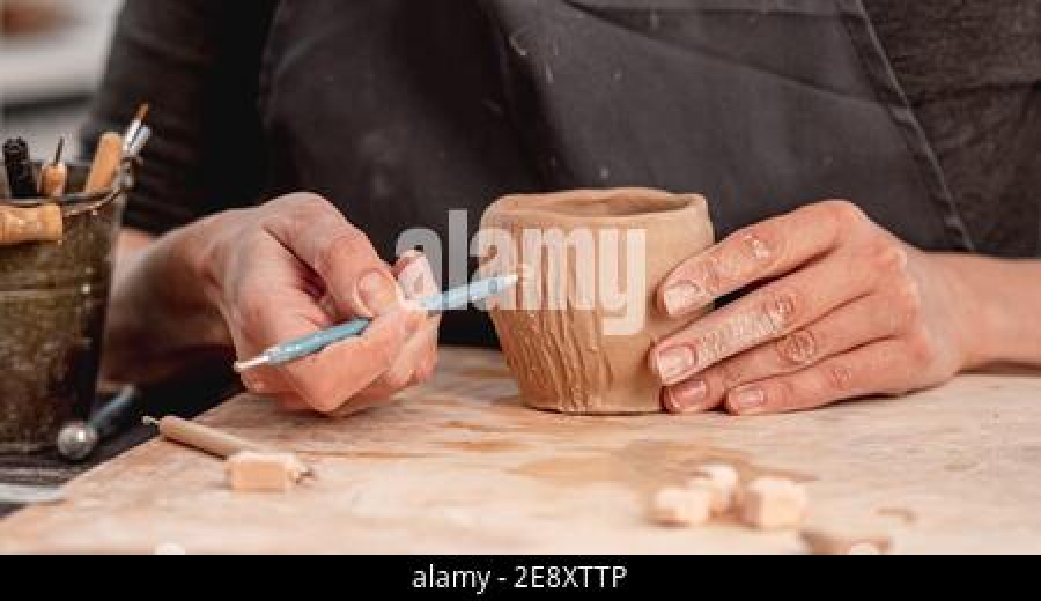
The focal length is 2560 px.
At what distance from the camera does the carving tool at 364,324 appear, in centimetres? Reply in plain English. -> The carving tool at 364,324 sits 121.6 cm from the camera.
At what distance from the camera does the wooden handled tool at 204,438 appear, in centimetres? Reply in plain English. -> The wooden handled tool at 204,438 sits 120.5 cm from the camera.
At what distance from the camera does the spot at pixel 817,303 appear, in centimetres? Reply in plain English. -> The spot at pixel 817,303 sits 128.4 cm from the camera.
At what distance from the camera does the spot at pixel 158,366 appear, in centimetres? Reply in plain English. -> The spot at pixel 158,366 sits 155.9 cm from the camera.
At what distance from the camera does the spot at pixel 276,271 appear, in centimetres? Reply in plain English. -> The spot at pixel 276,271 sits 127.6 cm from the camera.
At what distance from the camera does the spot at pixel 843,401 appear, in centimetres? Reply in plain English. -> The spot at pixel 843,401 sits 130.8 cm from the camera.
